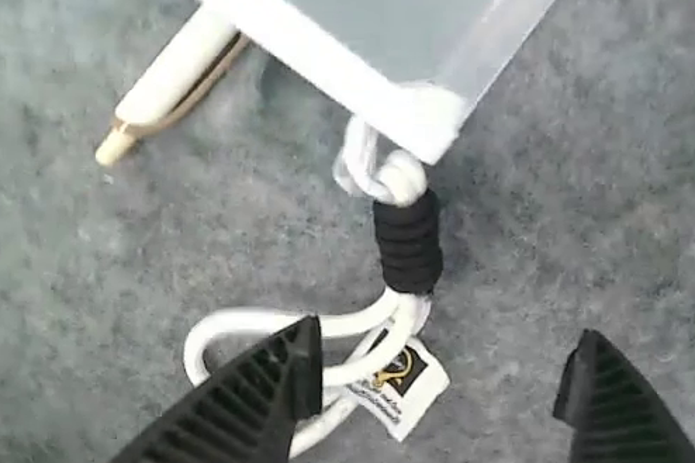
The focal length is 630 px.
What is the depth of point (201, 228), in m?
0.178
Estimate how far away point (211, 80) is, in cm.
16.6
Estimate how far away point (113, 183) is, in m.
0.175
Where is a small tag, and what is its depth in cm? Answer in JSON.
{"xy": [407, 387], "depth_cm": 18.3}
